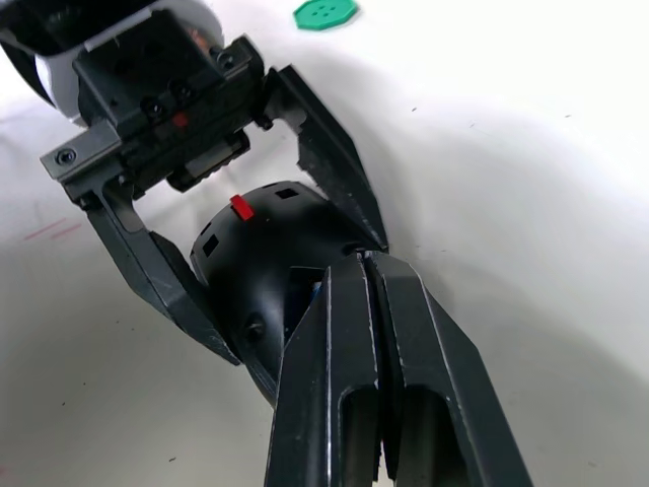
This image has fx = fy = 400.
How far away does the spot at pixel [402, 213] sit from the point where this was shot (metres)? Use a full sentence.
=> The spot at pixel [402, 213] appears at a camera distance of 0.168m.
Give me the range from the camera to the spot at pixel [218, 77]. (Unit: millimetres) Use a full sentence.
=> The estimated depth of the spot at pixel [218, 77] from the camera is 134mm.
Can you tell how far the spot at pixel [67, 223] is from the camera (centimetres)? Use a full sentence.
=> The depth of the spot at pixel [67, 223] is 21.3cm.
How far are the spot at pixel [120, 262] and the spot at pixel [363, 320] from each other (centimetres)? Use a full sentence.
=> The actual distance between the spot at pixel [120, 262] and the spot at pixel [363, 320] is close to 9.1cm.
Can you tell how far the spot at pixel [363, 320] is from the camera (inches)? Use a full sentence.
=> Relative to the camera, the spot at pixel [363, 320] sits at a depth of 2.7in.
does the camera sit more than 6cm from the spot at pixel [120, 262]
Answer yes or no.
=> yes
